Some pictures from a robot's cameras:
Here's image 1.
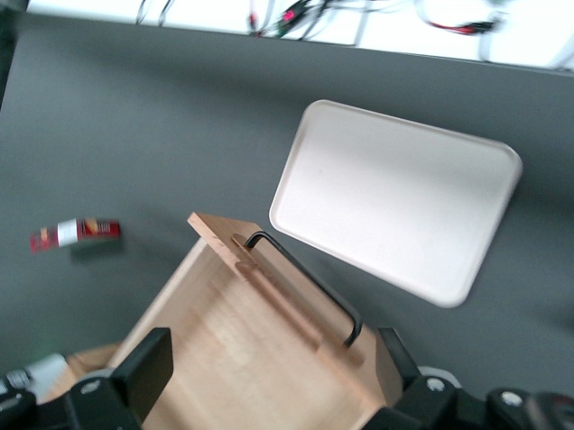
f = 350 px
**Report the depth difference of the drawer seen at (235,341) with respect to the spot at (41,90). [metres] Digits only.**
-0.578

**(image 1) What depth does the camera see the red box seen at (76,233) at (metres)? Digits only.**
0.768

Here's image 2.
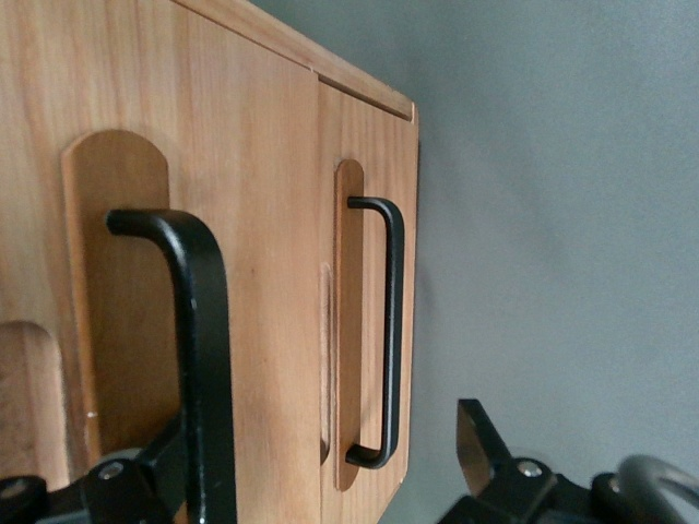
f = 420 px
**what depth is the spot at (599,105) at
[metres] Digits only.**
0.291

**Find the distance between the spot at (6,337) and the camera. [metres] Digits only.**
0.103

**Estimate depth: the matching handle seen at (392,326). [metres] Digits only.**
0.241

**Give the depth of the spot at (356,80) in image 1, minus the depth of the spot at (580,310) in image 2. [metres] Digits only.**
0.332

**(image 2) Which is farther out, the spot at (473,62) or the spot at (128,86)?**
spot at (473,62)

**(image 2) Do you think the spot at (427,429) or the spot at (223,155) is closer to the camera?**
spot at (223,155)

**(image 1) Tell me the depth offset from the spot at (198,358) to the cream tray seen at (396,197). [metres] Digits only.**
0.093

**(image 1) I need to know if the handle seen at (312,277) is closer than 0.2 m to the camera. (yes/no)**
no

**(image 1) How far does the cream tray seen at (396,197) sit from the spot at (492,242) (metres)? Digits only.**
0.164

